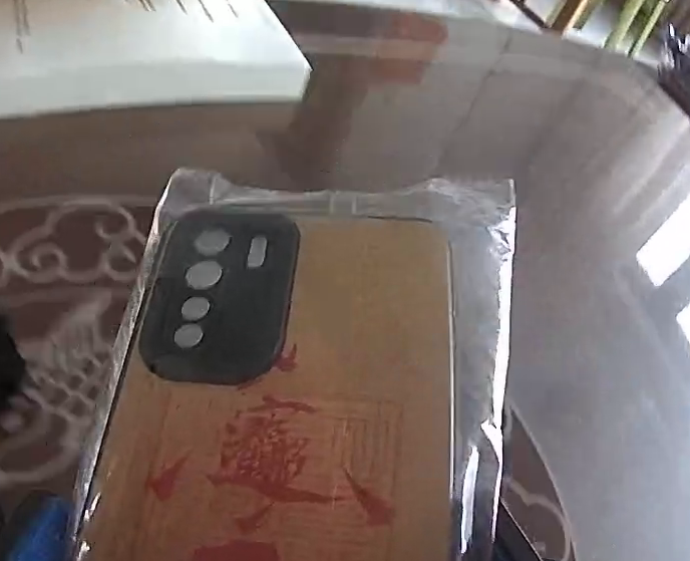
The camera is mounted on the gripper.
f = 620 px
the spot at (x=287, y=493) observed depth - 11 centimeters.
depth reading for the spot at (x=660, y=453) - 28 centimeters.
the spot at (x=660, y=453)–the spot at (x=305, y=13) distance - 37 centimeters.
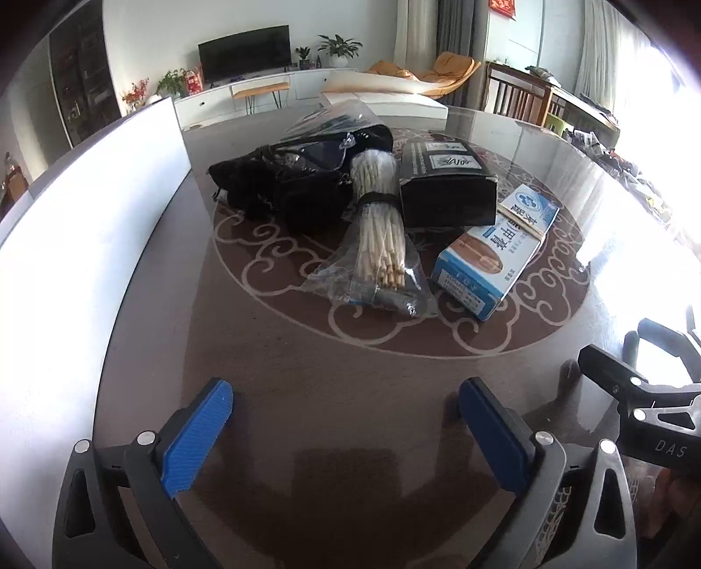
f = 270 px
the spot at (x=484, y=227) observed depth - 14 centimeters.
depth reading for the spot at (x=488, y=226) - 14 centimeters.
the spot at (x=239, y=123)–the spot at (x=293, y=198) distance - 36 centimeters.
